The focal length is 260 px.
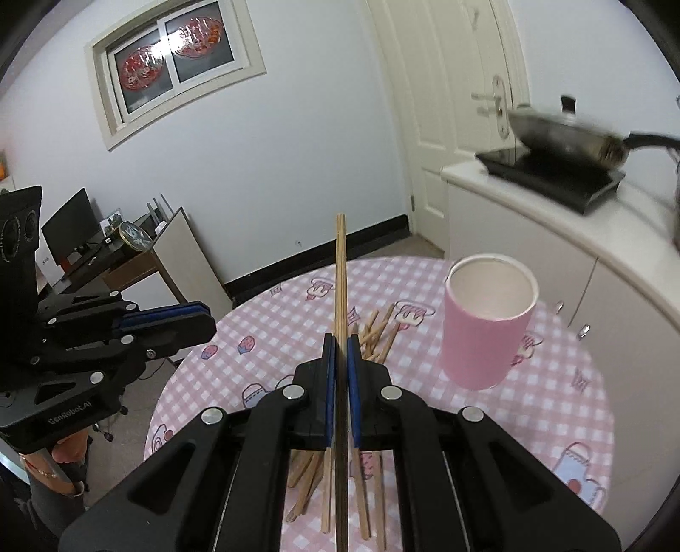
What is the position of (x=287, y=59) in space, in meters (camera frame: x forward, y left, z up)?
(1.074, 0.286, 1.220)

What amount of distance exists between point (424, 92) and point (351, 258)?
113.0 centimetres

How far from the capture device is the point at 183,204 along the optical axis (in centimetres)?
131.8

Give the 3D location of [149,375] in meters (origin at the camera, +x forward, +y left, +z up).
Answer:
(1.310, 1.240, -0.649)

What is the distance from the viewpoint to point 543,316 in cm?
25.5

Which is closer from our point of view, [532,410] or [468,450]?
[468,450]

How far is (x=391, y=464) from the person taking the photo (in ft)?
0.61

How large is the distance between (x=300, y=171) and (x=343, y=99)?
1.689ft

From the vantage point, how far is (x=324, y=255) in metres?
1.79

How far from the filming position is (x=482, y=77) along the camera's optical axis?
0.67 m

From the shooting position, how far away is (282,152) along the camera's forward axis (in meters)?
1.37

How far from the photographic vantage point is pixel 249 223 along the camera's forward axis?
152.5cm

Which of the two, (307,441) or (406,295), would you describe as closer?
(307,441)

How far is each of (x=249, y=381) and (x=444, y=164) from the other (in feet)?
4.36

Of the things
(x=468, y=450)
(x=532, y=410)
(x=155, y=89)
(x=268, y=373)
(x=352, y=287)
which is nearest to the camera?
(x=468, y=450)

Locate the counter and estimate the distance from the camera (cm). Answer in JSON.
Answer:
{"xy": [531, 199], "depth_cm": 35.6}

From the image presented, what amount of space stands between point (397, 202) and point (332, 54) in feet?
3.59

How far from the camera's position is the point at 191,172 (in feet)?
4.09

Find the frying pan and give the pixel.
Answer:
[565,136]

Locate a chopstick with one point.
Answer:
[340, 271]
